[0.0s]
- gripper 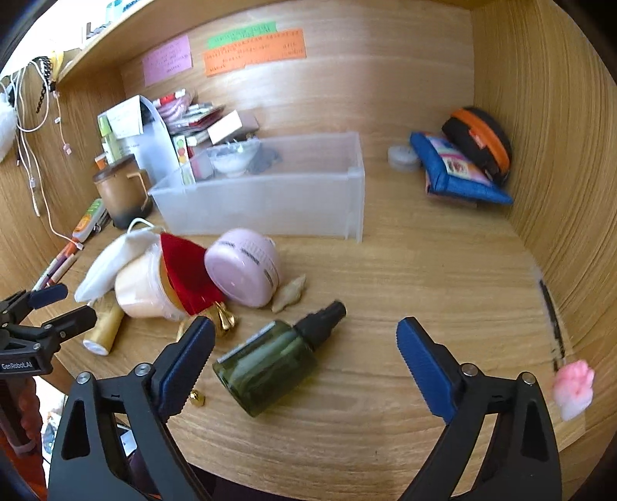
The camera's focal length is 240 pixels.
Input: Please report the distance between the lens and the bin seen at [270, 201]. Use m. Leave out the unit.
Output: 0.233
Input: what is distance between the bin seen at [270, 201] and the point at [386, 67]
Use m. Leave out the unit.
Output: 0.338
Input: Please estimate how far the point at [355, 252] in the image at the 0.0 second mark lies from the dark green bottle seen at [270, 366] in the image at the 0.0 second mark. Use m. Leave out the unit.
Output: 0.150
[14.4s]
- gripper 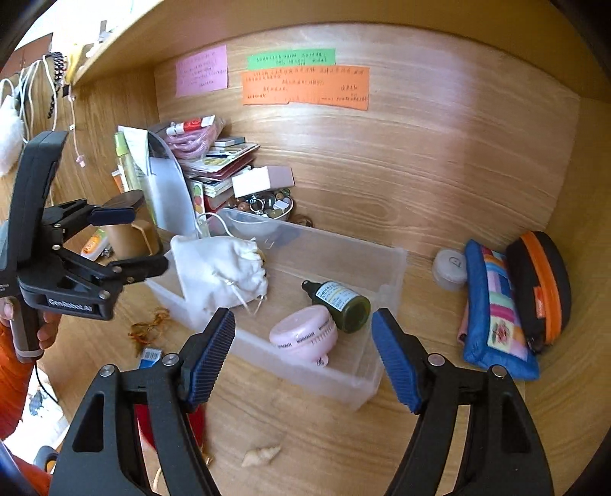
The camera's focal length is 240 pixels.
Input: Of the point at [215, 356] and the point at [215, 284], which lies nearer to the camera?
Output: point at [215, 356]
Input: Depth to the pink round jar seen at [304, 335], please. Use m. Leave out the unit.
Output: 0.187
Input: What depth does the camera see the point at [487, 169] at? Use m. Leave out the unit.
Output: 0.230
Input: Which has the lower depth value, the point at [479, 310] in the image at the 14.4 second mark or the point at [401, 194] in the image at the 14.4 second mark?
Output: point at [479, 310] in the image at the 14.4 second mark
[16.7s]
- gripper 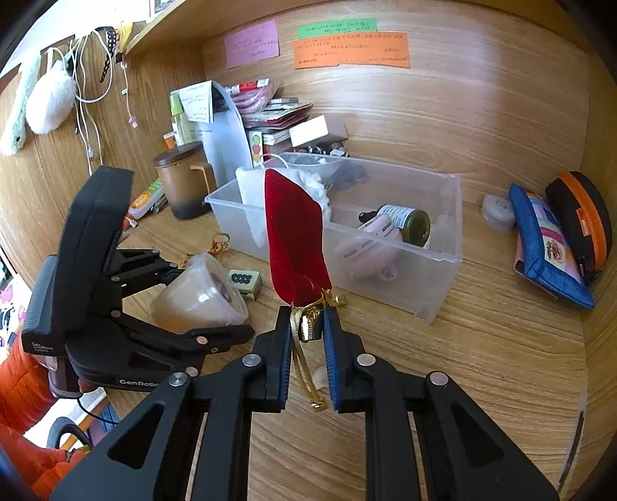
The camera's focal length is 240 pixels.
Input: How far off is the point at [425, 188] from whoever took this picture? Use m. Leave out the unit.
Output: 0.261
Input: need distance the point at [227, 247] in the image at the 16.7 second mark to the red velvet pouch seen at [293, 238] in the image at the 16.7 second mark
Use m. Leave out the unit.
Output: 0.202
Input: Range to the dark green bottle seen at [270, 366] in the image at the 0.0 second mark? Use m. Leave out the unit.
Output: 0.117
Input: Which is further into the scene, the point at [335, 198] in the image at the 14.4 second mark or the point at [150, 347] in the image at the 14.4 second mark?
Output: point at [335, 198] in the image at the 14.4 second mark
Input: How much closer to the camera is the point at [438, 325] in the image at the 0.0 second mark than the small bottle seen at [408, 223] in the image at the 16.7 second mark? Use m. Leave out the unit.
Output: 0.051
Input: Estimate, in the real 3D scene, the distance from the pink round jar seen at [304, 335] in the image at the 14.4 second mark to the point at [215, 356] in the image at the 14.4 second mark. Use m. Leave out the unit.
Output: 0.114
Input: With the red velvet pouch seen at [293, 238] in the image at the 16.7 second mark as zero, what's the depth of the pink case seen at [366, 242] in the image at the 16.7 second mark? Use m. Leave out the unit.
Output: 0.052
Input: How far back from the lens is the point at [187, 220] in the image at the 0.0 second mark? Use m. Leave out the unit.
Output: 0.272
